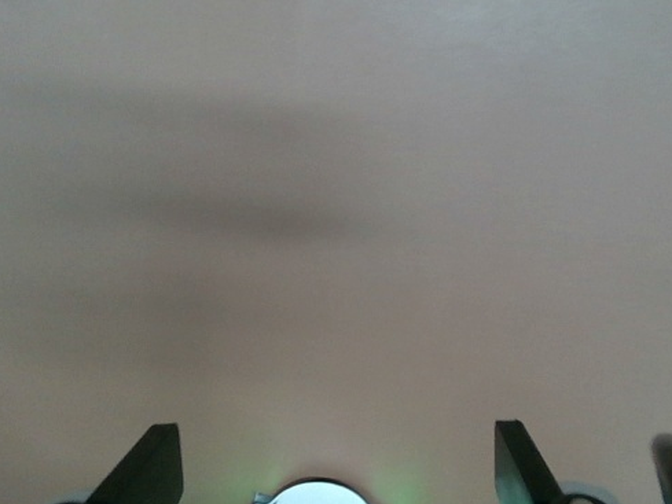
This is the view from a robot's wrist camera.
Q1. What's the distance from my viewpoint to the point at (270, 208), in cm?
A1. That's 58.3 cm.

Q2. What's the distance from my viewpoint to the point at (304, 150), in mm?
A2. The depth is 556 mm.

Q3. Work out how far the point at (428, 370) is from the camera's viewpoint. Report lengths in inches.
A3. Around 25.5 in.

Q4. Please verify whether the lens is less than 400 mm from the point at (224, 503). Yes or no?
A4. No.

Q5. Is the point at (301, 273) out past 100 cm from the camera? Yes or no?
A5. No.

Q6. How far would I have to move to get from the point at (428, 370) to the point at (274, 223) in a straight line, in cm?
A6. The distance is about 25.8 cm.

